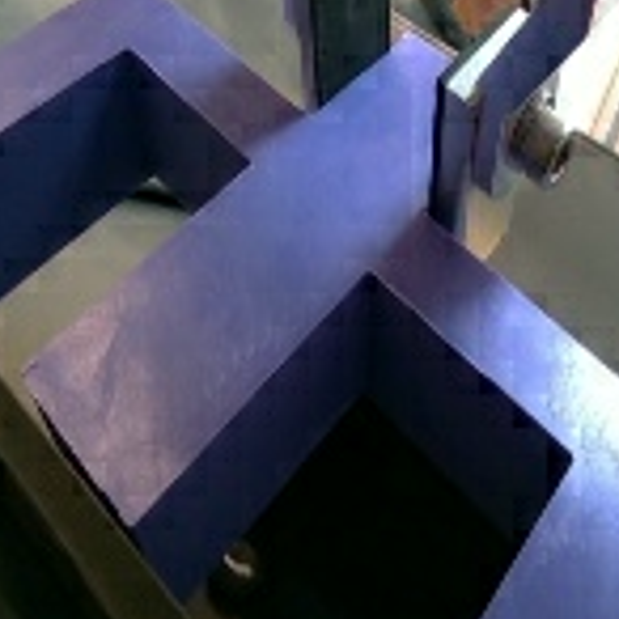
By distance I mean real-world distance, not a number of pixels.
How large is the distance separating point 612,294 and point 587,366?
46.0cm

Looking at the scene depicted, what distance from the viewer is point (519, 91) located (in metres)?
0.108

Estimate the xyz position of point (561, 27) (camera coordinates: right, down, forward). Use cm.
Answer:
(4.0, -3.4, 10.3)

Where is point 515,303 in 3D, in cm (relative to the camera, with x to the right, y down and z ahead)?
(3.7, -0.1, 11.6)

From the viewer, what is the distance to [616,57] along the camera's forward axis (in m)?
0.627

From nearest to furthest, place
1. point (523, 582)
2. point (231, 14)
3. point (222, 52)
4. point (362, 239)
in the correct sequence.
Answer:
point (523, 582) < point (362, 239) < point (222, 52) < point (231, 14)

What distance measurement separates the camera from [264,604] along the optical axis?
14.7cm

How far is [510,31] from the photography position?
0.360ft

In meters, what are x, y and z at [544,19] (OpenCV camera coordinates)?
(0.038, -0.035, 0.104)

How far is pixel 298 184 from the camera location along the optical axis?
0.131m

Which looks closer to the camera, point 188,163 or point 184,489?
point 184,489

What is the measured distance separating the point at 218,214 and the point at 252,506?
0.136ft

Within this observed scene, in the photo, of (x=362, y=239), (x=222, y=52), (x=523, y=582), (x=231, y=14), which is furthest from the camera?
(x=231, y=14)

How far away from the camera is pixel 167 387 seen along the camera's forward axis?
0.362 ft

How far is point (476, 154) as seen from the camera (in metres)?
0.117

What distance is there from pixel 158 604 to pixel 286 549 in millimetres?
82

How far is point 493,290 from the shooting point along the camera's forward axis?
0.117 meters

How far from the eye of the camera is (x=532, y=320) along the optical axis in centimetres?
11.4

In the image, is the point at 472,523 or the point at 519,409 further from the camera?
the point at 472,523

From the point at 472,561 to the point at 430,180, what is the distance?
0.064 m

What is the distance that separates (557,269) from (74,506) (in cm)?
51.3

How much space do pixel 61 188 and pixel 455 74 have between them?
9.5 cm
